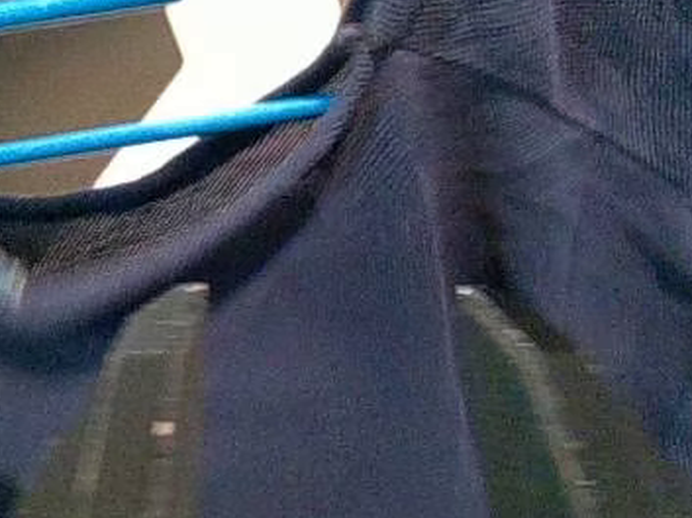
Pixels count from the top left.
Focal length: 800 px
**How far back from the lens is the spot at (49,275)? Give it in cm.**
16.8 centimetres

